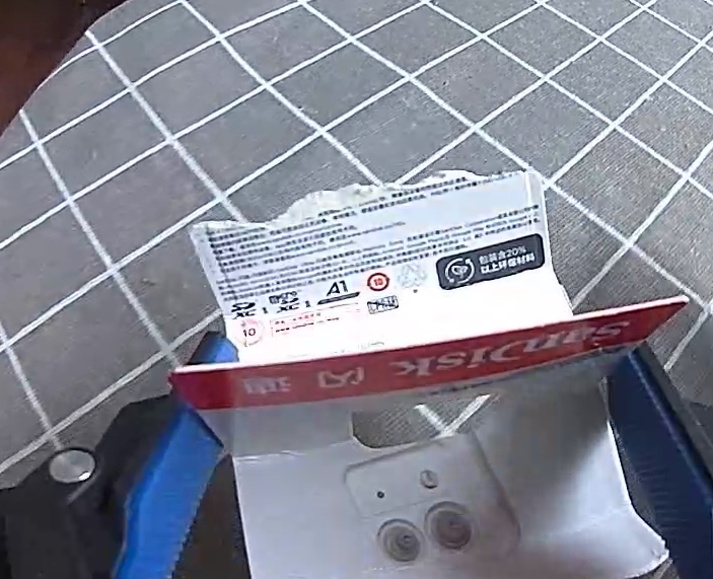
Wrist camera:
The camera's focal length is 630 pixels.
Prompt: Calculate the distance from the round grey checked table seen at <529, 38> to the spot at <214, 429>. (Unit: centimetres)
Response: 19.9 centimetres.

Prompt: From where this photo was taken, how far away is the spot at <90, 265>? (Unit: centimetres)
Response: 17.6 centimetres.

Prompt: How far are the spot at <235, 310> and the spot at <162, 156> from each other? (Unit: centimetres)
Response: 8.5 centimetres.

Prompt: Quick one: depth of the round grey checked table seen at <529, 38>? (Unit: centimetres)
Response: 22.8 centimetres.

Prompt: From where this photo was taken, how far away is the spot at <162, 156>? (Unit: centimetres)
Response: 19.8 centimetres.

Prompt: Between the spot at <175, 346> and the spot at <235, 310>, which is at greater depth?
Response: The spot at <175, 346>.

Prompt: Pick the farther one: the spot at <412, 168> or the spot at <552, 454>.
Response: The spot at <412, 168>.

